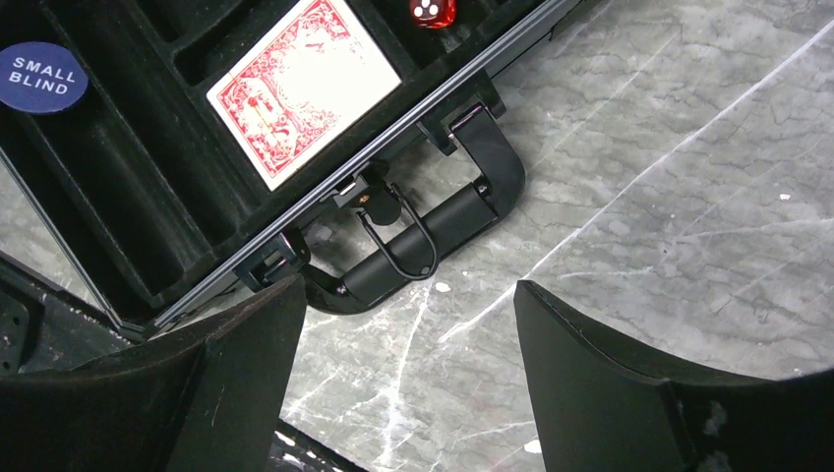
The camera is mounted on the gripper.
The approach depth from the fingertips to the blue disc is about 5.8 inches.
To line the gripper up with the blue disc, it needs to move 8.7 inches to the left.
